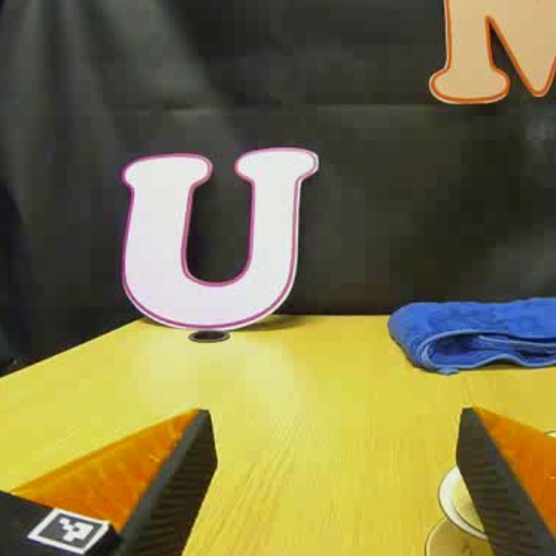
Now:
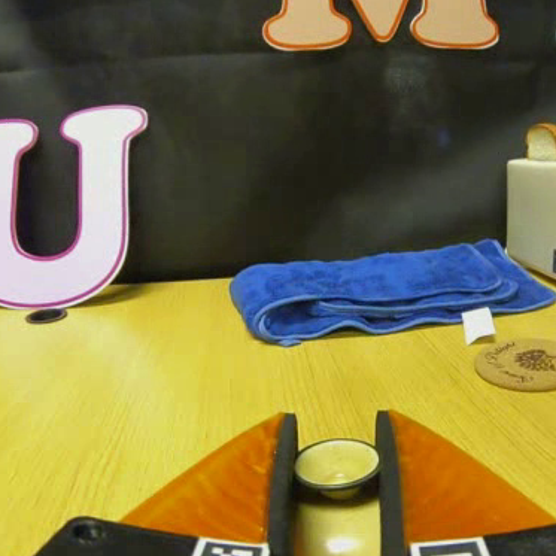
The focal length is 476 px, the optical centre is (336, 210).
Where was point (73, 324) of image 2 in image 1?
[236, 345]
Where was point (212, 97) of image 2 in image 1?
[379, 144]
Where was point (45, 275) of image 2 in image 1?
[213, 298]
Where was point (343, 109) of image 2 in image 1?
[503, 159]
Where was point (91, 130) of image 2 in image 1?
[264, 169]
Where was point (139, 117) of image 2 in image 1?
[310, 160]
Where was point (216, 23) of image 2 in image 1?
[384, 74]
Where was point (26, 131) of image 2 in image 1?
[200, 167]
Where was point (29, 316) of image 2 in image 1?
[192, 335]
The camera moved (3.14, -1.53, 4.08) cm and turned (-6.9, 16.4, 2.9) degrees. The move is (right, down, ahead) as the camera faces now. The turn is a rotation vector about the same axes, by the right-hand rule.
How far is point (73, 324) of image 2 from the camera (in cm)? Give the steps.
Same point in image 1: (236, 345)
Lens distortion: too large to triangulate
Estimated depth ≈ 46.5 cm
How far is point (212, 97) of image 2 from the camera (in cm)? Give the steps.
Same point in image 1: (379, 144)
Lens distortion: too large to triangulate
Estimated depth ≈ 60.0 cm
